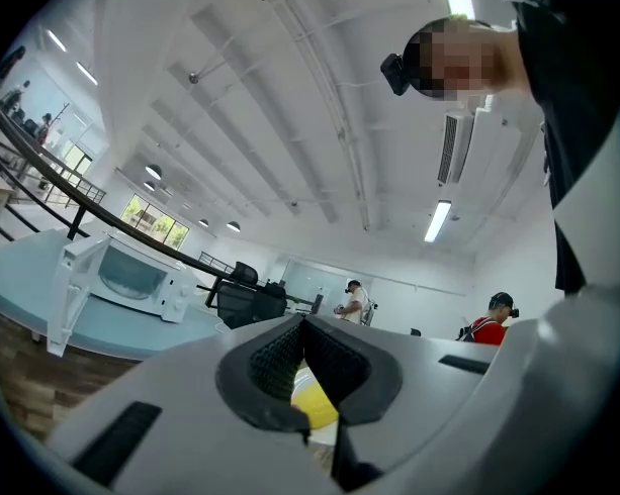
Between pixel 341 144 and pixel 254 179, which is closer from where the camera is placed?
pixel 341 144

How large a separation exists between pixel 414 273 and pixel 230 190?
6.327m

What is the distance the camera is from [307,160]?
3.027 meters

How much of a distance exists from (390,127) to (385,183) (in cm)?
116.2

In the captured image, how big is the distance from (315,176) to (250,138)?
1783 millimetres

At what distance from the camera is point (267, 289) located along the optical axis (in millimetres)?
1976

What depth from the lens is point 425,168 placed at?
6.752ft

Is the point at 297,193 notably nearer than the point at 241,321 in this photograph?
No

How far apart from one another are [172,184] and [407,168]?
7719 millimetres

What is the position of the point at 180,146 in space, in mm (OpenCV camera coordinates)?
(-3943, -3072, 3255)

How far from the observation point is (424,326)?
111.15 inches

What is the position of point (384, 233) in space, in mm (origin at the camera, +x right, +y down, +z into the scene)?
(2102, -375, 4062)

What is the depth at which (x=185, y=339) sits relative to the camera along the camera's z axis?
0.474 m

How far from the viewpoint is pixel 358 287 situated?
8.272 feet

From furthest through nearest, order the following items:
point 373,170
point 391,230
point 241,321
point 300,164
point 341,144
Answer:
point 391,230 > point 300,164 > point 373,170 > point 341,144 > point 241,321

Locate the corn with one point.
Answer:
(315, 406)

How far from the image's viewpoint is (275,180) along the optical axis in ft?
13.644

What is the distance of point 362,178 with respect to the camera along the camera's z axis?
2.583 m
